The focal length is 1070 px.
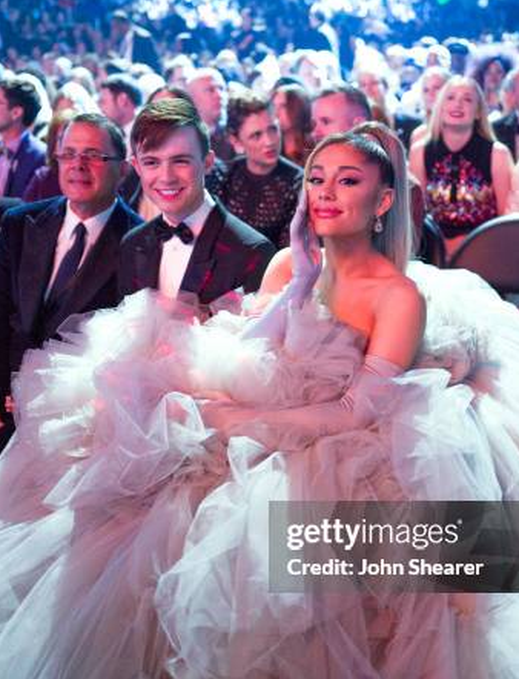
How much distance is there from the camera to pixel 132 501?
2254mm

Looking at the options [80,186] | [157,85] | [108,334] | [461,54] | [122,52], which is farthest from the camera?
[122,52]

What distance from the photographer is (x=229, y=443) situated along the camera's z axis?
2.26 meters

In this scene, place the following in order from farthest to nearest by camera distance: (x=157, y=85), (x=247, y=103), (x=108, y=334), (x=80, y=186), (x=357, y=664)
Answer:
(x=157, y=85) → (x=247, y=103) → (x=80, y=186) → (x=108, y=334) → (x=357, y=664)

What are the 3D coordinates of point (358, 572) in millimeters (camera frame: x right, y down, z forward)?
(193, 453, 2069)

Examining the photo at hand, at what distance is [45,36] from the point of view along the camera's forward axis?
14557 mm

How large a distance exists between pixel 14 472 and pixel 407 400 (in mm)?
918

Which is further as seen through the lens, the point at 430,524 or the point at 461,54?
the point at 461,54

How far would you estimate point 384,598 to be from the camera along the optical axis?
6.80 ft

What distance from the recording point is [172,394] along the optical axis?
7.61 ft

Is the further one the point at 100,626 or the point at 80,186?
the point at 80,186

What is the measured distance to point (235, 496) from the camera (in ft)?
7.07

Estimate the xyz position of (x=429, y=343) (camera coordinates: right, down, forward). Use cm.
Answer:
(40, 1, 255)

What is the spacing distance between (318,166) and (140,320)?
0.55m

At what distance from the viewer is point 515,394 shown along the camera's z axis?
2.61 m

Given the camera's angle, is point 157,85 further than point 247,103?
Yes

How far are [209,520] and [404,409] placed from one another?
1.58ft

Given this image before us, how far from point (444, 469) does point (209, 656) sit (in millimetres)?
600

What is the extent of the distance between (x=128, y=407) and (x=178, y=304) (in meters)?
0.45

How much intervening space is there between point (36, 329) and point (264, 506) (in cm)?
139

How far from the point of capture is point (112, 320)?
2.65 m

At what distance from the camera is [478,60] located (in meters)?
9.61

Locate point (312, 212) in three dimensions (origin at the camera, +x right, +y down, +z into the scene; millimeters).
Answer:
(125, -297, 2536)
